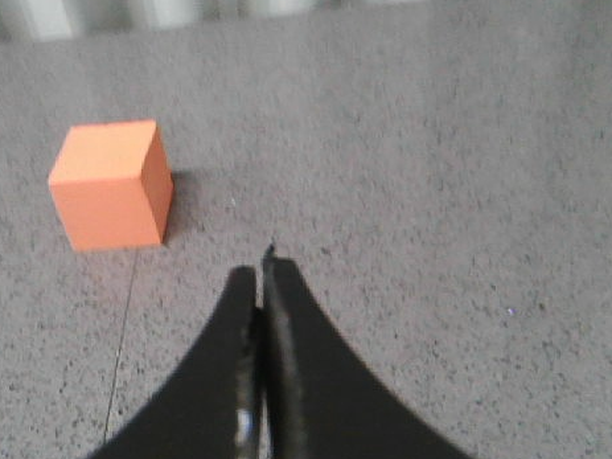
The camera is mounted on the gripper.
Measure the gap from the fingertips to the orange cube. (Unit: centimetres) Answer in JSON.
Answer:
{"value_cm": 30.1}
